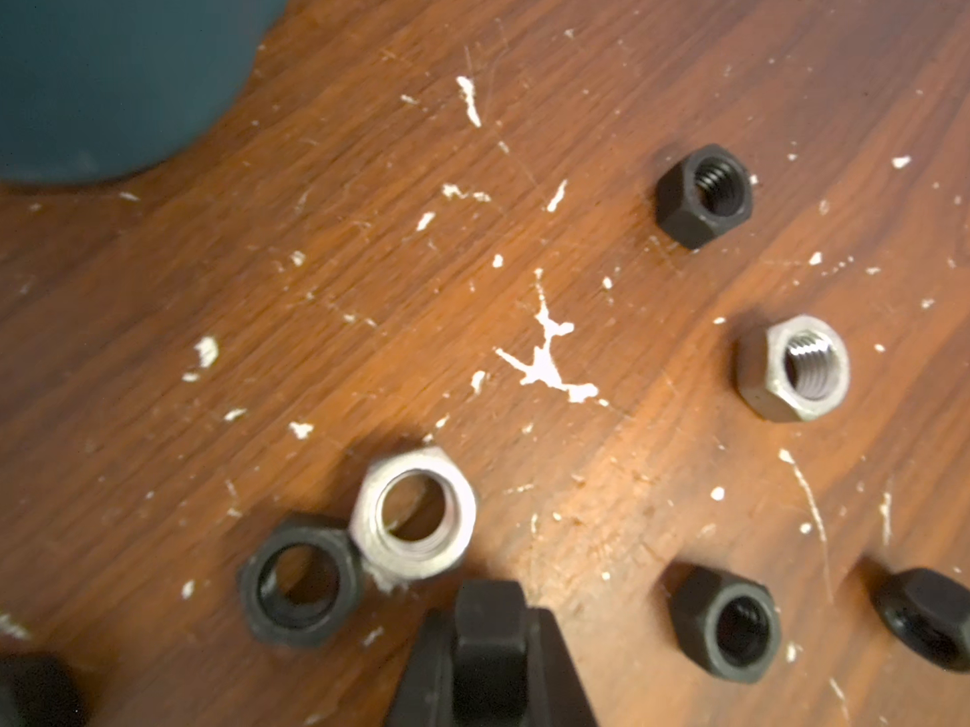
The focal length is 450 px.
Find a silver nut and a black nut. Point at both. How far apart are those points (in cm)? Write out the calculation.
Silver nut: at (793, 357), depth ≈ 12.1 cm
Black nut: at (705, 187), depth ≈ 12.0 cm
Gap across the image ≈ 4.8 cm
Depth gap = 12.1 − 12.0 = 0.1 cm
Straight-line distance = √(gap across the image² + depth gap²) = √(4.8² + 0.1²) = 4.8 cm
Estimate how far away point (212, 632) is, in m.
0.088
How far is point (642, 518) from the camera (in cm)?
11.1
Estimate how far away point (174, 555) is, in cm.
8.8
